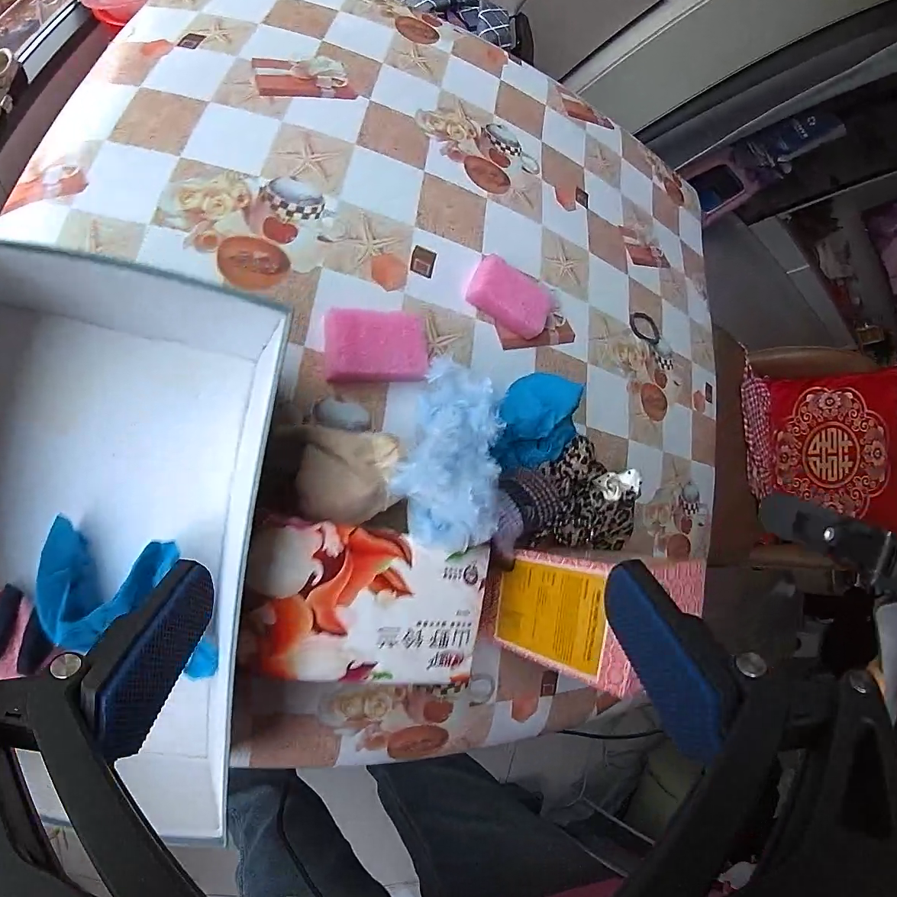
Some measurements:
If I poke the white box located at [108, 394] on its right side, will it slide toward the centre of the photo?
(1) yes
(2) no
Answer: 2
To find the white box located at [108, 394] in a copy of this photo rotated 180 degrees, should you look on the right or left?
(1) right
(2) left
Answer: 1
